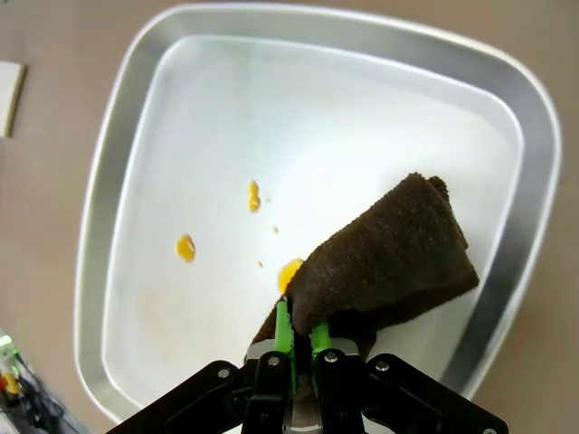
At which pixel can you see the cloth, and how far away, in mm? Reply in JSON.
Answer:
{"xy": [389, 262], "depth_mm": 119}

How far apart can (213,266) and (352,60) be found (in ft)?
0.537

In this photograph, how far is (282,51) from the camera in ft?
0.652

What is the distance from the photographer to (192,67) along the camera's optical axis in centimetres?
22.2

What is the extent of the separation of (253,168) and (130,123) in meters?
0.114

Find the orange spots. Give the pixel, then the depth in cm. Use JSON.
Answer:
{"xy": [185, 246], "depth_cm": 23.0}

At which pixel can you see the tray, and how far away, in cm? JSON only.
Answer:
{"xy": [112, 180], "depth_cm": 23.8}

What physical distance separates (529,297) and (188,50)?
11.36 inches

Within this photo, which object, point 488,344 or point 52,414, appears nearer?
point 488,344

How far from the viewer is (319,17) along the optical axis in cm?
17.2

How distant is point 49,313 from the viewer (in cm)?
31.4

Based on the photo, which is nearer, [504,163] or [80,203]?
[504,163]

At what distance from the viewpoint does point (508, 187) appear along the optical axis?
0.158 meters

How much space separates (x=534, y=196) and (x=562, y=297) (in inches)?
2.62

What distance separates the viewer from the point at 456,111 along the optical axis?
0.546 ft

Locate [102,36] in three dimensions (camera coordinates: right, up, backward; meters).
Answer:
(-0.192, 0.193, -0.262)

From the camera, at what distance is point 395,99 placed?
0.585ft

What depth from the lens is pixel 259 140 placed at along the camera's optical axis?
20.8 centimetres

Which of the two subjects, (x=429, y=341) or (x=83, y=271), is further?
(x=83, y=271)

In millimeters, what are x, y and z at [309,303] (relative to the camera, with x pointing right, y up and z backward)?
(8, -29, -122)
